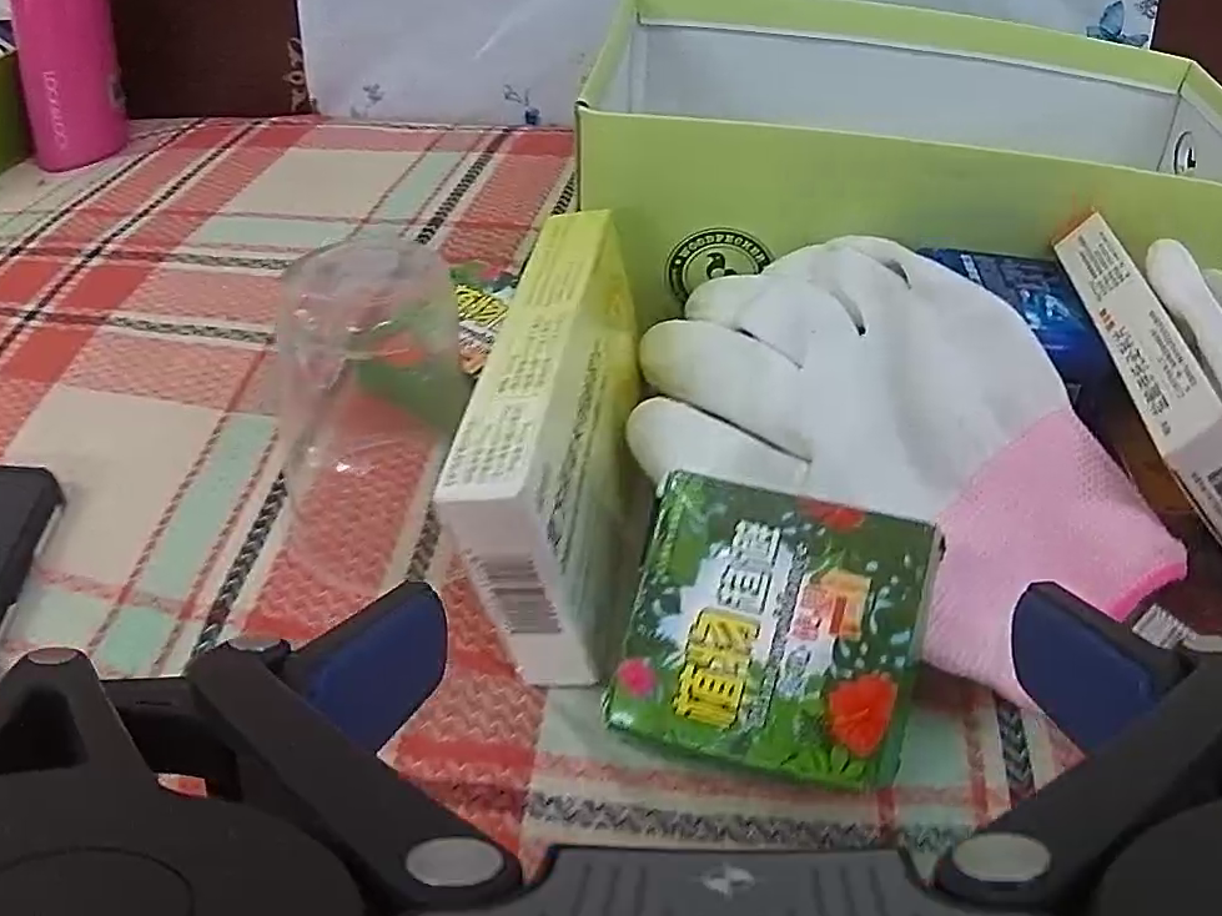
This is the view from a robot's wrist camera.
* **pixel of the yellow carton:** (544, 444)
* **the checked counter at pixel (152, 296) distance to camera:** 327 millimetres.
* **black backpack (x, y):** Black backpack not visible.
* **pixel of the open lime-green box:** (936, 171)
